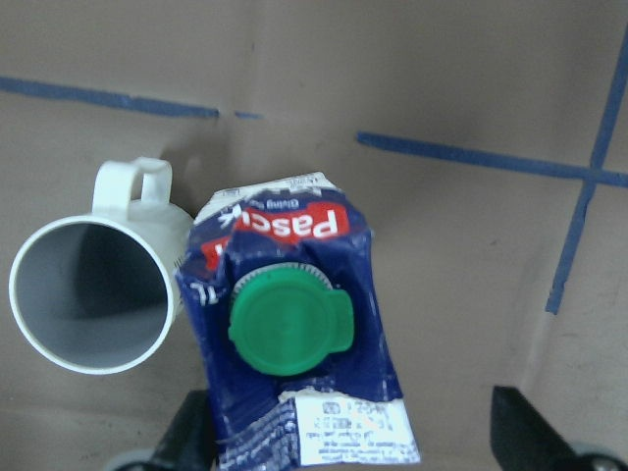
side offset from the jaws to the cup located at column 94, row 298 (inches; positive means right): -6
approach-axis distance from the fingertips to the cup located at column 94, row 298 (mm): 135
